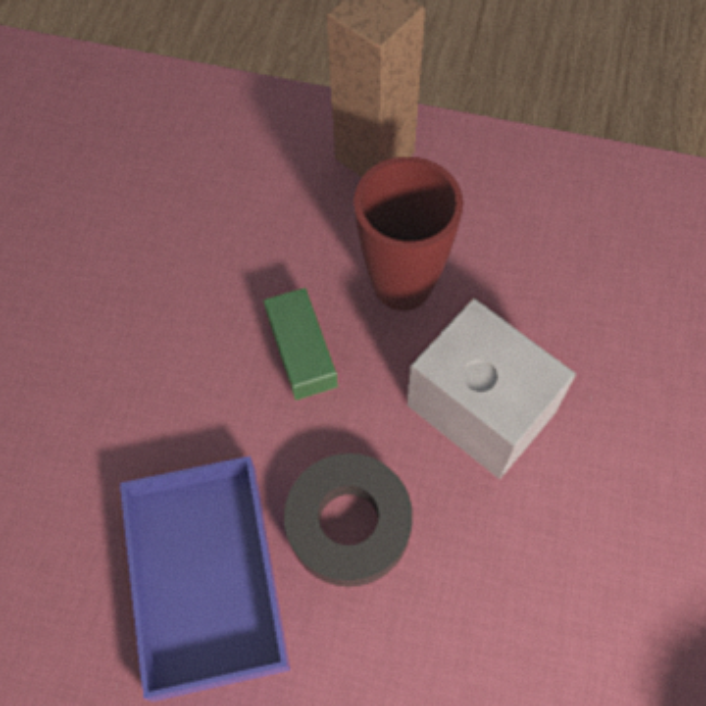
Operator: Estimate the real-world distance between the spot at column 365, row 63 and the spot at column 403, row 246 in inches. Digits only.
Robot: 4.2
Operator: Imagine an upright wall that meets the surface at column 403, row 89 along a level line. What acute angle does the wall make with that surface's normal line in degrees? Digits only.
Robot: 90
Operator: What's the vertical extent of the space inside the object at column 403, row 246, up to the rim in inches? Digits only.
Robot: 3.2
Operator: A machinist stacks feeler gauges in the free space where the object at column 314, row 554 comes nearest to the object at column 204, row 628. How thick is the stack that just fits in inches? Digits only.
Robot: 0.4
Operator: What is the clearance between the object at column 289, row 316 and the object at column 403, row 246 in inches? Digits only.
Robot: 1.4
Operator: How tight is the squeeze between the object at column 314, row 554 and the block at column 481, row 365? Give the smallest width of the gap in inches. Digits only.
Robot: 1.5
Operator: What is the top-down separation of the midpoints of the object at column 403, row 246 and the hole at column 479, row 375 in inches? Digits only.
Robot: 3.6
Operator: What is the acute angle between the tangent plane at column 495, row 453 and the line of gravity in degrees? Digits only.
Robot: 0
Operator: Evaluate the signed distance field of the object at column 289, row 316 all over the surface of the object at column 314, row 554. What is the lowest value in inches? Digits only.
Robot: 1.7
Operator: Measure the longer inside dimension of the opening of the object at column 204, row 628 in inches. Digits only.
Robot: 4.1
